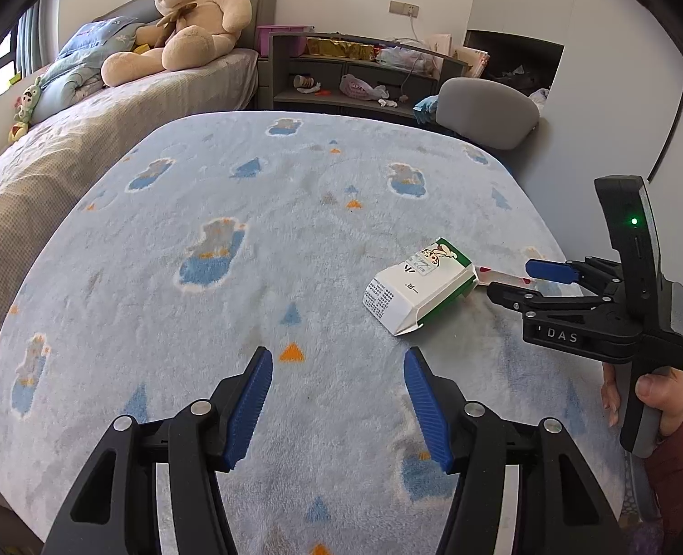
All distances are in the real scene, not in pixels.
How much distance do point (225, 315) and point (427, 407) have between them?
15.3cm

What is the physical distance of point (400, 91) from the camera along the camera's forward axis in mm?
1186

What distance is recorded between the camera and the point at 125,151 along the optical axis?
45.5 cm

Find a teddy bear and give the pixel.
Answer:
[186,24]

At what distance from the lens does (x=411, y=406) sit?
0.530 ft

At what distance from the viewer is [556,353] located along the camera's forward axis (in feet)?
0.644

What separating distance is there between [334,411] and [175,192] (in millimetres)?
288

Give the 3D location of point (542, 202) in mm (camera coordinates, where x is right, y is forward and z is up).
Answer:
(639, 698, 247)

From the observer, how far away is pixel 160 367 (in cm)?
15.4

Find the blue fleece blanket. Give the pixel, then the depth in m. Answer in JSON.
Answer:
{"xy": [245, 262], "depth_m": 0.220}

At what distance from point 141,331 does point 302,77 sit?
136.6cm

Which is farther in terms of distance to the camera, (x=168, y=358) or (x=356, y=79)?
(x=356, y=79)

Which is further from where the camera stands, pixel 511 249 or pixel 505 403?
pixel 511 249

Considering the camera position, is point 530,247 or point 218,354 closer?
point 218,354

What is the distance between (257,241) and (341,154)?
0.650 feet

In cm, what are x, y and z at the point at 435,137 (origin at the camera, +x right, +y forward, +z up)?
(18.2, 47.0, 27.2)

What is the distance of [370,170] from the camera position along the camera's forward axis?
34.1 centimetres

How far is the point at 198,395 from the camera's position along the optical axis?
0.148 meters

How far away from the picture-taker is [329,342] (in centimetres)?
18.5
